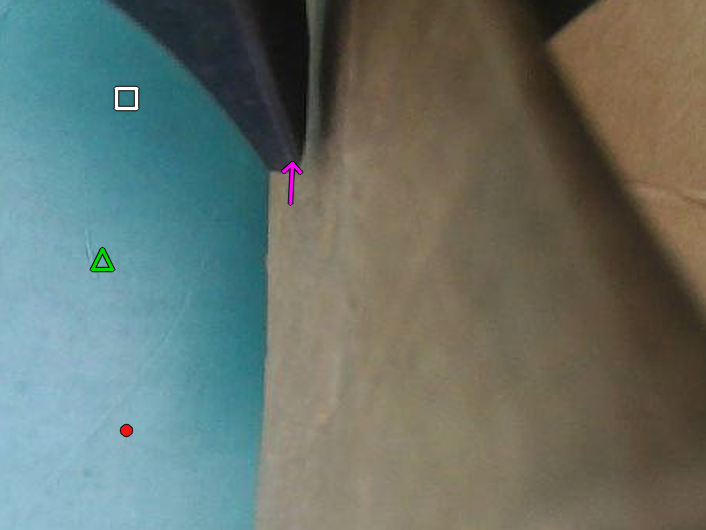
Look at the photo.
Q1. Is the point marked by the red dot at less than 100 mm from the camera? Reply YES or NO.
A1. NO.

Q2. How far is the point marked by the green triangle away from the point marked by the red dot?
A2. Looks like 47 mm.

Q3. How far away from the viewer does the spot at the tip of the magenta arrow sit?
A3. Roughly 116 mm.

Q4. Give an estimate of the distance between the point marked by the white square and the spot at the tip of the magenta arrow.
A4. roughly 107 mm

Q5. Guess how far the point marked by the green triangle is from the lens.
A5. Approximately 207 mm.

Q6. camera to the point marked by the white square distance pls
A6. That's 206 mm.

